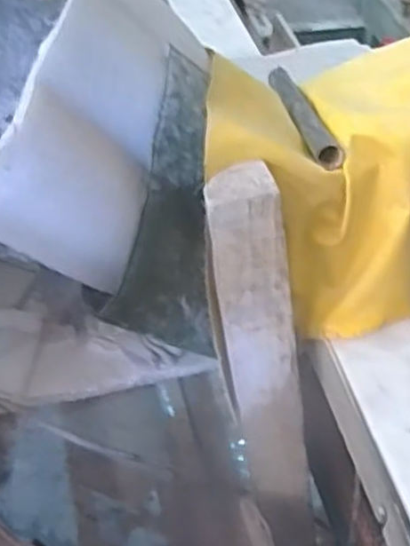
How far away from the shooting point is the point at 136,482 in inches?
58.93

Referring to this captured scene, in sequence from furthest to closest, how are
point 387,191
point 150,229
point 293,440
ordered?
point 293,440 → point 387,191 → point 150,229

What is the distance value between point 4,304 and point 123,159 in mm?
337

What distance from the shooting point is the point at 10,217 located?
1.838ft

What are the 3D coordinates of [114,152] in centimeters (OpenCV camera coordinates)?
(-7.2, -9.6, 58.9)

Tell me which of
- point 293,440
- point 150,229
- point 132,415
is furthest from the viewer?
point 132,415

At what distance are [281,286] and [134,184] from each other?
16.4 centimetres

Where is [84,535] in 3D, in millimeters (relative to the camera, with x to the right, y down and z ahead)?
(-243, 537, 1393)

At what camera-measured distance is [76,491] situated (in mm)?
1460

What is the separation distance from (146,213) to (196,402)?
765 millimetres

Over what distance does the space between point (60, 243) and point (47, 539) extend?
0.986m

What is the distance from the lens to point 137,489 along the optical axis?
1.492 meters

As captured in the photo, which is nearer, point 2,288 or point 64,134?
point 64,134

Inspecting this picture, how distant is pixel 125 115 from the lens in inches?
23.17

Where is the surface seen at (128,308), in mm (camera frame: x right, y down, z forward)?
(-68, 34, 635)

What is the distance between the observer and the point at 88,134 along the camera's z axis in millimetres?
570

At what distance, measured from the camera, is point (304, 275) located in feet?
2.415

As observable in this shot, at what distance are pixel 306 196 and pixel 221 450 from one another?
2.154 feet

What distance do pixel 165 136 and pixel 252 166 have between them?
8.3 cm

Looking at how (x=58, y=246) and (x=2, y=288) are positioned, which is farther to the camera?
(x=2, y=288)

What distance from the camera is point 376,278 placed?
2.340 ft

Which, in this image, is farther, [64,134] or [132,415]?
[132,415]

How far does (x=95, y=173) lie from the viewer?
584 mm
